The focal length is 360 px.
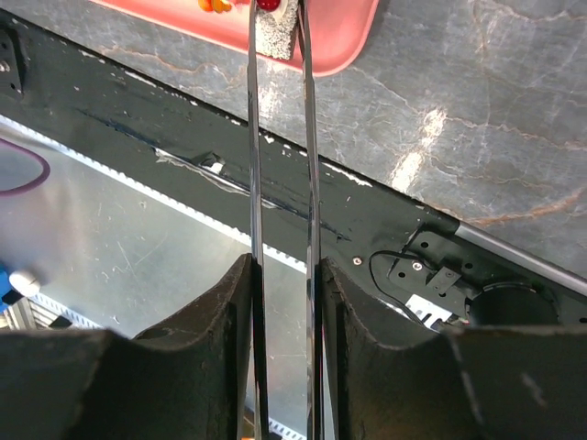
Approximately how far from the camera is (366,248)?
1.087 feet

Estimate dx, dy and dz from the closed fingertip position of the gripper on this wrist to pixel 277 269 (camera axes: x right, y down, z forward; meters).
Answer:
(-0.014, 0.035, 0.241)

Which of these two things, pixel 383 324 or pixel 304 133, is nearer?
pixel 383 324

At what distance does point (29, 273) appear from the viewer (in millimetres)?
597

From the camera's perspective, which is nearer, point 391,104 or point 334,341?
point 334,341

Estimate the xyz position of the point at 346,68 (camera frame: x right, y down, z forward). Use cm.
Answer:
(3.9, -11.0, 25.6)

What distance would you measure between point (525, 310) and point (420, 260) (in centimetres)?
8.5

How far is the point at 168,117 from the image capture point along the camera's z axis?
1.085 feet

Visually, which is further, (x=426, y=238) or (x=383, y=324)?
(x=426, y=238)

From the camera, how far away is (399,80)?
24.9 cm

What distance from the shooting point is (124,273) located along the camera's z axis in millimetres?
497

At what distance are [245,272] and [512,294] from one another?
0.25 meters

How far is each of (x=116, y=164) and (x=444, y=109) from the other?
32.3 cm

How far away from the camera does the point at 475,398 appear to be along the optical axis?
0.03 metres

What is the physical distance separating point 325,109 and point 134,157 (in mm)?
210

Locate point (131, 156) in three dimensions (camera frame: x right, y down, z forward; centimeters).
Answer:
(-16.5, -6.7, 36.9)

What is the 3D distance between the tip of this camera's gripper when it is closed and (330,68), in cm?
16.2

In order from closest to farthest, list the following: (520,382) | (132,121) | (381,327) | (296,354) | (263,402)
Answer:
(520,382) < (381,327) < (263,402) < (132,121) < (296,354)

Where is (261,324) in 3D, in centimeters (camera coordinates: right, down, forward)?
(-1.1, 3.8, 13.4)

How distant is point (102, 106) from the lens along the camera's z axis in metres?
0.35

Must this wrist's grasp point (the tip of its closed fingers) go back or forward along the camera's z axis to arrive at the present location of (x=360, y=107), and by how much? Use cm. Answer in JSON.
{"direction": "forward", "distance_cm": 11.9}

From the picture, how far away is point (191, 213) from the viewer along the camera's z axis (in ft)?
1.27

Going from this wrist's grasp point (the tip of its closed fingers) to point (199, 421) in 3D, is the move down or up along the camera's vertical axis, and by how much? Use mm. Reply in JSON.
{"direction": "down", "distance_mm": 16}

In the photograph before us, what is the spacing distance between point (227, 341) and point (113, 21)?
0.32 meters

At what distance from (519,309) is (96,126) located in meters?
0.41

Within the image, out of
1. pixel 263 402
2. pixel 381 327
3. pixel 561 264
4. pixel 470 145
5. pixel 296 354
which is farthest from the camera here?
pixel 296 354

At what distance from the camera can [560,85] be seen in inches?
8.64
